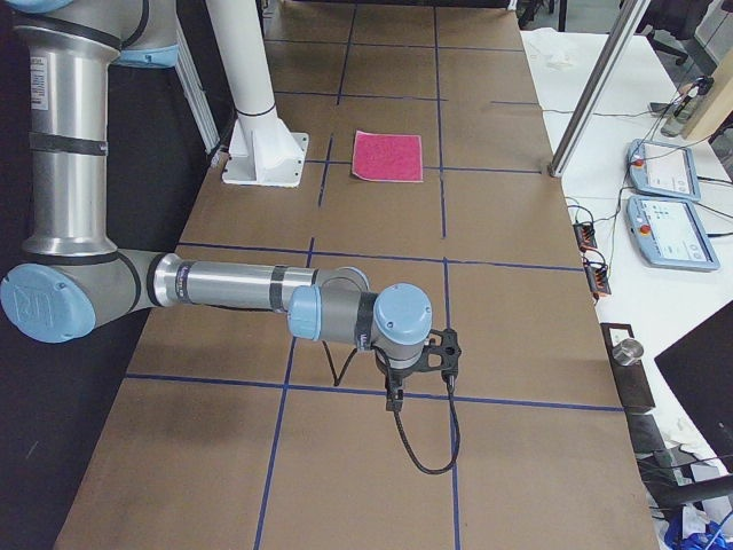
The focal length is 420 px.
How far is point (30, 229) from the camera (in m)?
0.804
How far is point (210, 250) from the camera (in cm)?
125.9
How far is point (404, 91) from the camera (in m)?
1.729
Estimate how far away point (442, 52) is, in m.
1.902
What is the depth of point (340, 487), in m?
0.897
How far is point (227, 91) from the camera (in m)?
1.233
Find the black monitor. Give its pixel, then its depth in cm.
(696, 371), 89.4 cm
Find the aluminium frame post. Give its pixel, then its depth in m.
(627, 20), 1.025 m
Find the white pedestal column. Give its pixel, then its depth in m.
(239, 39), 1.084 m
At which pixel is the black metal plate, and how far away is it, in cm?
(632, 384), 106.3 cm
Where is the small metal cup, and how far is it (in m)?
(625, 352), 1.080 m
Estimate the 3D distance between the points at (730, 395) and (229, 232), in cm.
127.5
